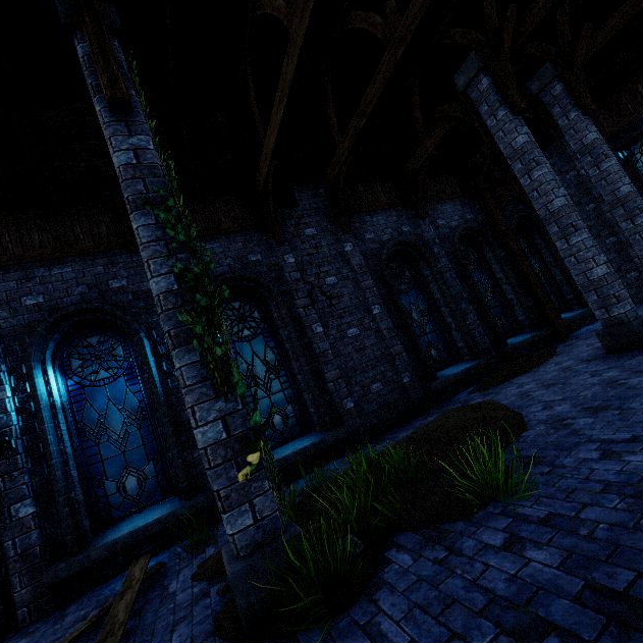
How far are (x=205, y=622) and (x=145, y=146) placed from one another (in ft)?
16.4

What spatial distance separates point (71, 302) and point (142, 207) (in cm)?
421

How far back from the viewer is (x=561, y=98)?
876cm

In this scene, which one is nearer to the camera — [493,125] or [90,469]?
[90,469]

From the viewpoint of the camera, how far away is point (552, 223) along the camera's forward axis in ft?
23.0

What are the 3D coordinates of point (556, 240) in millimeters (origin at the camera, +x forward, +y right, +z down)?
(7041, 5078, -1733)

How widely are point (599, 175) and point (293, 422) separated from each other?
10.0 meters

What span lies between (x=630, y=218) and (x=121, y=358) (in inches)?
490

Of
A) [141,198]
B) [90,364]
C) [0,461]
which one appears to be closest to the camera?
[141,198]

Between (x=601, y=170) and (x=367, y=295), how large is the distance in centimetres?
680

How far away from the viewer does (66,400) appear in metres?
6.20

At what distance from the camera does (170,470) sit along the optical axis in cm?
605

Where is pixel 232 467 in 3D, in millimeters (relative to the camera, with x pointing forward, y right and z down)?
(3030, -824, 1357)

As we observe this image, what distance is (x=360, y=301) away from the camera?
346 inches

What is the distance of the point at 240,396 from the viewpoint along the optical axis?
318cm

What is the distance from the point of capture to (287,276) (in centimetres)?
817

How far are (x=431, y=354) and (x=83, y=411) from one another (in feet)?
27.9

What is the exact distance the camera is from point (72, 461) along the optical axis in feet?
18.6

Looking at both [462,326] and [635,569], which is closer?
[635,569]

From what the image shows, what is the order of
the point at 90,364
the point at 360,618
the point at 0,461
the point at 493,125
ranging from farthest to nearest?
the point at 493,125 → the point at 90,364 → the point at 0,461 → the point at 360,618

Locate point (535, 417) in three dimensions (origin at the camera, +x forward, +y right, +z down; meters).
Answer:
(4.87, 3.20, 1.43)

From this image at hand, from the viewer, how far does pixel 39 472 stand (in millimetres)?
5439

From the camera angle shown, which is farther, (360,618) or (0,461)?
(0,461)
